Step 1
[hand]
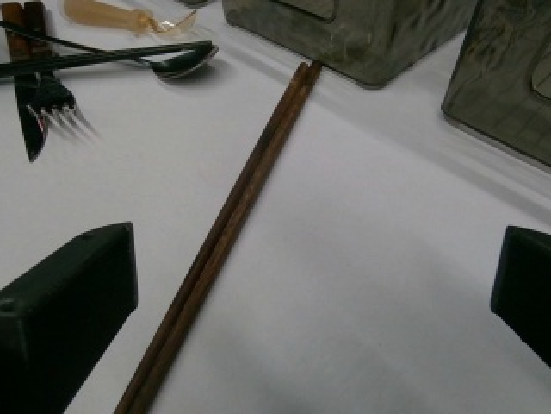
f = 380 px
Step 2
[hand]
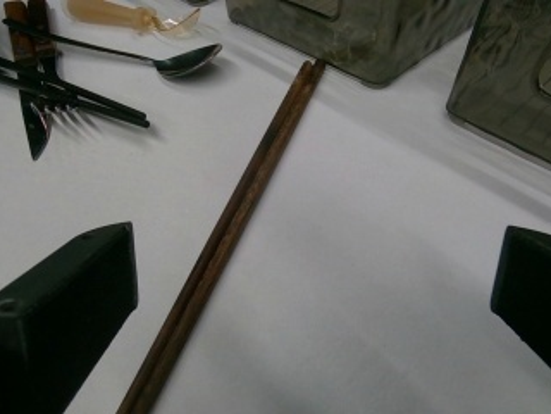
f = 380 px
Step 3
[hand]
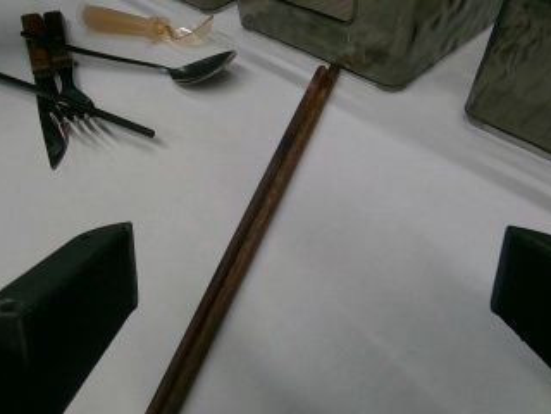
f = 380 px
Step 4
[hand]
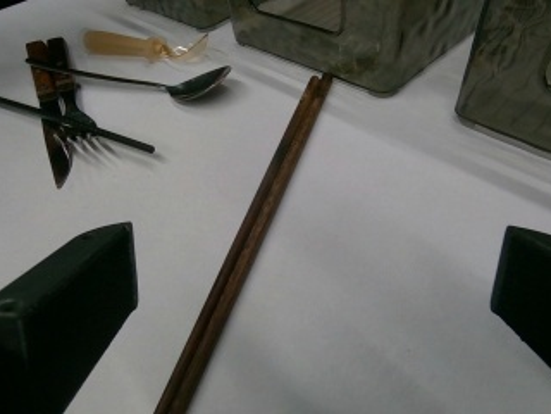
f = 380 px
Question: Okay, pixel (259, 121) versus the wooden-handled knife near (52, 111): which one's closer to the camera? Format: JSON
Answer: {"answer": "pixel (259, 121)"}

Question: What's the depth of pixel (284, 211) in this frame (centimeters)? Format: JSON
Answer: {"answer_cm": 18.0}

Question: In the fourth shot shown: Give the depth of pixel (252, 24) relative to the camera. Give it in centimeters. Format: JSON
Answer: {"answer_cm": 27.4}

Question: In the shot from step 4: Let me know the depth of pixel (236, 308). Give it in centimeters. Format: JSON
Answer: {"answer_cm": 15.1}

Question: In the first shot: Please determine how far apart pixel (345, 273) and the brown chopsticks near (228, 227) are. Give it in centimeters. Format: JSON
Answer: {"answer_cm": 5.5}

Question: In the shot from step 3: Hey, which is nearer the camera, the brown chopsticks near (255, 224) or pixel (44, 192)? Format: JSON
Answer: {"answer": "brown chopsticks near (255, 224)"}

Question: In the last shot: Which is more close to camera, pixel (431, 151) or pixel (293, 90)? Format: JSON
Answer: {"answer": "pixel (431, 151)"}

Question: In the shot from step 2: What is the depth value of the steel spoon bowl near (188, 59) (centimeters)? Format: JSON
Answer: {"answer_cm": 24.1}

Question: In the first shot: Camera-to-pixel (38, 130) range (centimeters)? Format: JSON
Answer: {"answer_cm": 22.2}

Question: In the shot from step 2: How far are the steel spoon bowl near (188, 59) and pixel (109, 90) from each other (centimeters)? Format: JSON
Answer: {"answer_cm": 5.6}

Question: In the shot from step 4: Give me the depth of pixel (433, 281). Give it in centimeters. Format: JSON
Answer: {"answer_cm": 14.6}

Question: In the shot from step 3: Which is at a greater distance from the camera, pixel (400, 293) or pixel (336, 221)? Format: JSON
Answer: {"answer": "pixel (336, 221)"}

